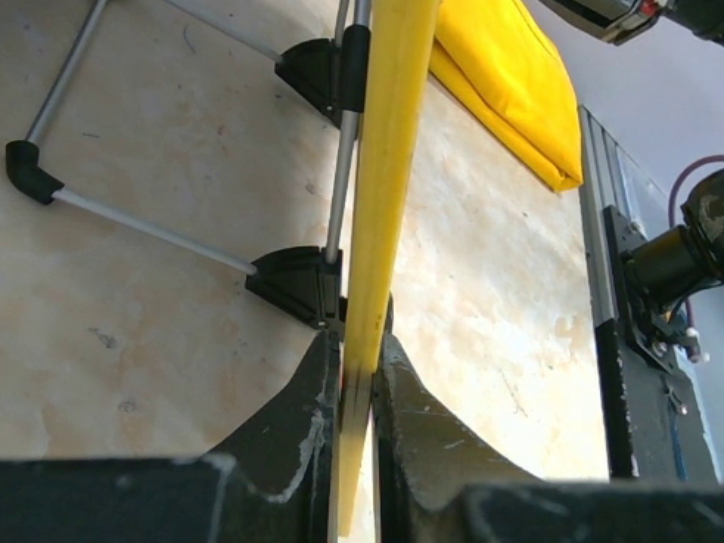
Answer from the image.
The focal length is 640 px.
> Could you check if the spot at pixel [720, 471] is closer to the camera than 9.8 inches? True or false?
False
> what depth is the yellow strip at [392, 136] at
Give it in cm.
7.9 centimetres
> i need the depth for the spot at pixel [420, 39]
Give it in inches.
2.8 inches
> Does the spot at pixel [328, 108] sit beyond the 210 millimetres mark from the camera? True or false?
True
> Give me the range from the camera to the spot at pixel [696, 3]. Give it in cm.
35.6 centimetres
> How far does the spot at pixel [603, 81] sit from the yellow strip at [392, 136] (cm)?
81.2 centimetres
